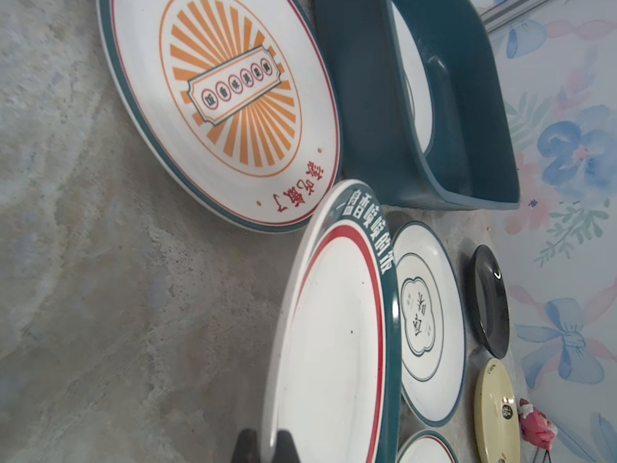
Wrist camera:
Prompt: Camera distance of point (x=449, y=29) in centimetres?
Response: 48.7 centimetres

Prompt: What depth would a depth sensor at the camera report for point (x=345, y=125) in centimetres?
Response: 29.2 centimetres

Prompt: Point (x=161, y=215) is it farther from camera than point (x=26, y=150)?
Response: yes

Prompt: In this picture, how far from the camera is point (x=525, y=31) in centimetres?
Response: 70.8 centimetres

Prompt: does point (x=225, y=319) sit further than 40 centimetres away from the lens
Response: no

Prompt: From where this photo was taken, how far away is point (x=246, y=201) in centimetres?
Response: 20.0 centimetres

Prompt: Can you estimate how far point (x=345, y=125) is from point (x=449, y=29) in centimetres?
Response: 29.9 centimetres

